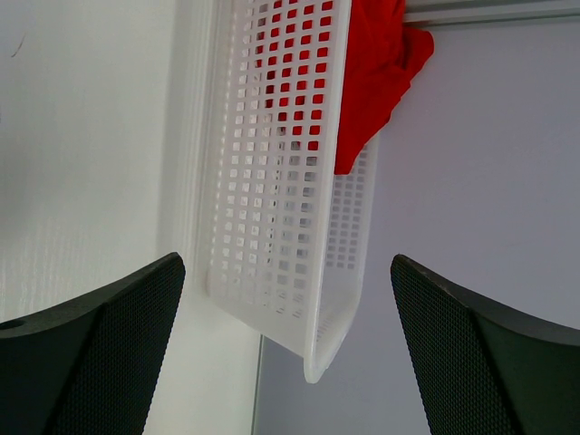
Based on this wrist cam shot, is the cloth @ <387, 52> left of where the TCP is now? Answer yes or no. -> No.
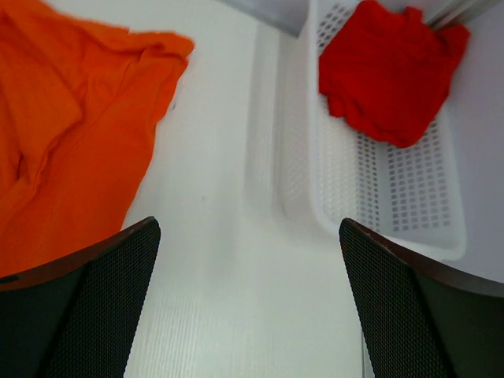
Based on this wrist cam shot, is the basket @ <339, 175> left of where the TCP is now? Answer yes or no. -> No.
